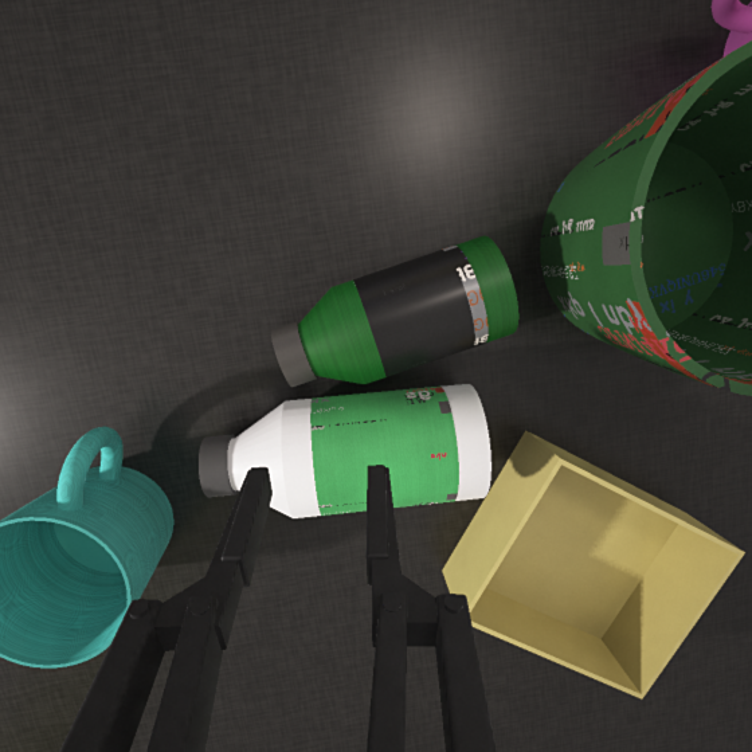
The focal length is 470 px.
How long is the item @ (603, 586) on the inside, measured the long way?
approx. 11.6 cm

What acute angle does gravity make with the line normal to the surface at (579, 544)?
approx. 0°

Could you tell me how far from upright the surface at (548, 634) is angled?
approx. 0°

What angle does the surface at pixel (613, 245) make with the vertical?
approx. 2°

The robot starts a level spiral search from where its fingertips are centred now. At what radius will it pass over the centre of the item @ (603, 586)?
approx. 17.2 cm

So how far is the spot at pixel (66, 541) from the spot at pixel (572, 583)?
approx. 30.3 cm

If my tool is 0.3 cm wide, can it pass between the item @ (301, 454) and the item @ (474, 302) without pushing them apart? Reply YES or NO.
YES

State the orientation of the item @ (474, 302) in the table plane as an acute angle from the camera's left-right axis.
approx. 18°

